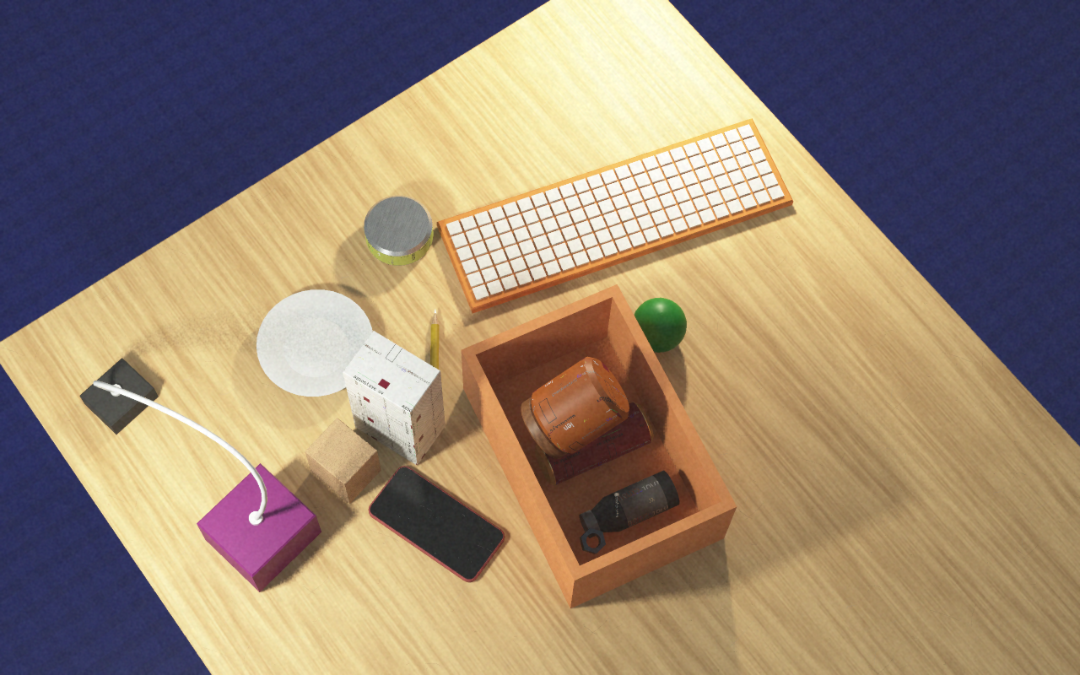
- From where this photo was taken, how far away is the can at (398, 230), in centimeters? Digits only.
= 212
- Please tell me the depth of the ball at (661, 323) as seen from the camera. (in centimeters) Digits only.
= 205
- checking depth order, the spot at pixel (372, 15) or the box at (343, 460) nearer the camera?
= box at (343, 460)
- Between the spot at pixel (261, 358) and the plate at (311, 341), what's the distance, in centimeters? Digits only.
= 7
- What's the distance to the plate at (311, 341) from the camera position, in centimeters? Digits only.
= 209
